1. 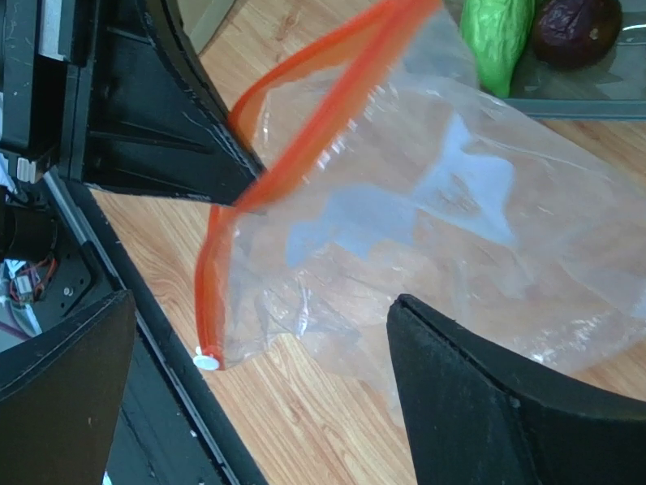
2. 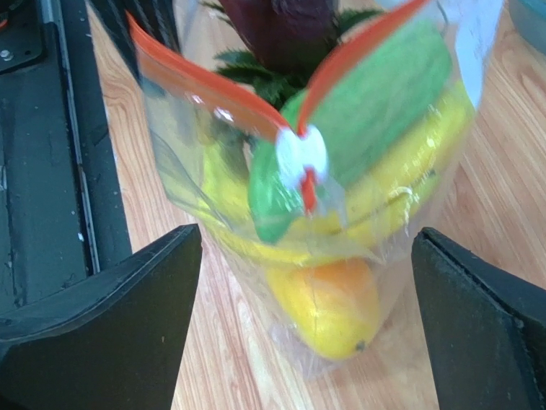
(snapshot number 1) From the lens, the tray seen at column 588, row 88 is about 38.0 centimetres away.
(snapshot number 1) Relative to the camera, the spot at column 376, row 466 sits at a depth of 40.6 centimetres.
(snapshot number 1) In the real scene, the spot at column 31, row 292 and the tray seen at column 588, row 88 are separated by 60.1 centimetres, point to point.
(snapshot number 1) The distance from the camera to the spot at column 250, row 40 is 51.6 centimetres.
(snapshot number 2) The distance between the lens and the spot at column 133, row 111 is 44.1 centimetres.
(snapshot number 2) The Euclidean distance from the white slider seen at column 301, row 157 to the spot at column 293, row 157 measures 0.2 centimetres.
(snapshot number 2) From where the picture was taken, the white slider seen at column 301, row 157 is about 12.1 centimetres away.
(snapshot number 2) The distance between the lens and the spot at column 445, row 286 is 11.1 centimetres.
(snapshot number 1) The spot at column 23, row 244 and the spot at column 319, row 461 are 39.5 centimetres apart.
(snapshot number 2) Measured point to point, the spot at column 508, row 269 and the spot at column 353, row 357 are 12.7 centimetres apart.
